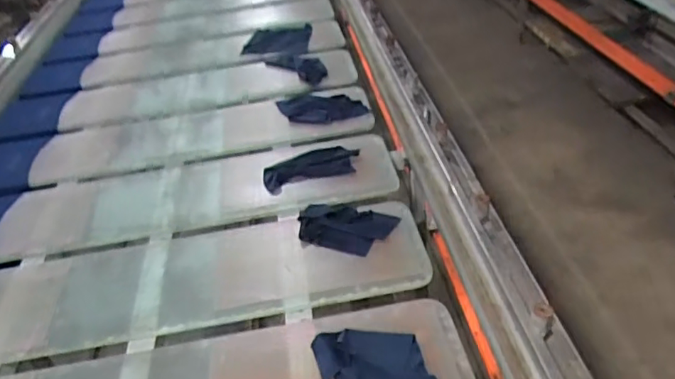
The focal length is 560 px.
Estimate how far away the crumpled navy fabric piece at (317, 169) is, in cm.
108.1
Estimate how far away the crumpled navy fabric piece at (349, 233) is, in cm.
93.1
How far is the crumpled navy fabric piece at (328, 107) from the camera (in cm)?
127.1
